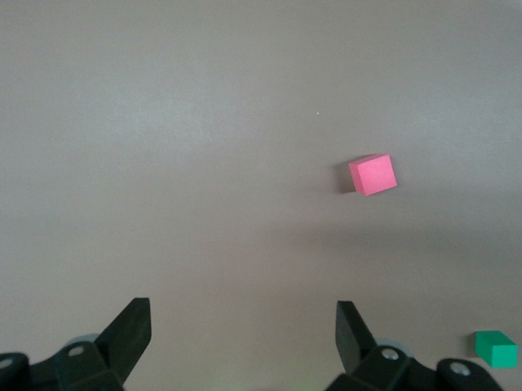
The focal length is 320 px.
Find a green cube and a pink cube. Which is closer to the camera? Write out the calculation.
Green cube: at (496, 348), depth ~ 62.7 cm
Pink cube: at (372, 175), depth ~ 56.5 cm
Compare the depths: 56.5 < 62.7
Answer: pink cube
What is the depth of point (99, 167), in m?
0.630
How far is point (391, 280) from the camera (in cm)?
65.9
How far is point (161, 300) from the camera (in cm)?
67.4
